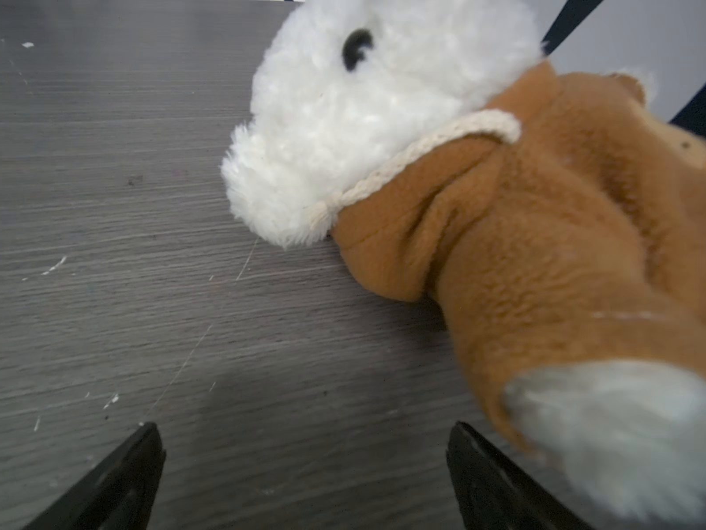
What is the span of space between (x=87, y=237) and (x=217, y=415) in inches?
4.51

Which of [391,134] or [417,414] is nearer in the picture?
[391,134]

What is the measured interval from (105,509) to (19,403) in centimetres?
8.3

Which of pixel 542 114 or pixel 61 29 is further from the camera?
pixel 61 29

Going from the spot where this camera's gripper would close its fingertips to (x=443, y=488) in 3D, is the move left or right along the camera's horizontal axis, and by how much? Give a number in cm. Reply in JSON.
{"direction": "right", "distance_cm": 4.7}

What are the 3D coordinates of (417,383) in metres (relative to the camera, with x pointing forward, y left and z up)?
(0.139, -0.028, -0.050)

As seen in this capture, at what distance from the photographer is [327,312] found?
0.482 feet

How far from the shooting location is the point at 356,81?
10.9 centimetres

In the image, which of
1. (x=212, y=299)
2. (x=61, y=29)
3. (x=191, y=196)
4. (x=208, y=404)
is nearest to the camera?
(x=208, y=404)

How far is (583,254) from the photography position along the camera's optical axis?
0.084 m

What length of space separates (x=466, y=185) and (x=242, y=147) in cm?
8.9

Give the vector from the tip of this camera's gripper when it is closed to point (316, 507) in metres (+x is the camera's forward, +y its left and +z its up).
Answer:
(0.012, 0.001, -0.031)

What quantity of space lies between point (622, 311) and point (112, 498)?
0.123 meters

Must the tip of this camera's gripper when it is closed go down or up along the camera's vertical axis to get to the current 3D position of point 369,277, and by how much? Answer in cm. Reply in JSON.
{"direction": "up", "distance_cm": 4.7}

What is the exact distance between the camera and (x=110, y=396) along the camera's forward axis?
10.7cm

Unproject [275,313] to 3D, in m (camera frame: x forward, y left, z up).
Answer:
(0.140, 0.039, -0.022)

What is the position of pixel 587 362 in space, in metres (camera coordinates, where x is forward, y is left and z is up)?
(0.070, -0.049, -0.019)

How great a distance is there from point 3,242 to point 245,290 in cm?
12.7

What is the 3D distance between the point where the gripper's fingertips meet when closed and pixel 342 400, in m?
0.035

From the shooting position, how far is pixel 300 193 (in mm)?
120

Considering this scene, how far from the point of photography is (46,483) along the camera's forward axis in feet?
0.295

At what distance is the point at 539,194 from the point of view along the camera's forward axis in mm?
97

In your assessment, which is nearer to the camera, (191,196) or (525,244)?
(525,244)

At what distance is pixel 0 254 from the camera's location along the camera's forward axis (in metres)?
0.125

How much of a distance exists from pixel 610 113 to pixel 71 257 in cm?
22.5

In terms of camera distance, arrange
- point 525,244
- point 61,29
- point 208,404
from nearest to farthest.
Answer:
1. point 525,244
2. point 208,404
3. point 61,29

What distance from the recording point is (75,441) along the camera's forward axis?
9.7 centimetres
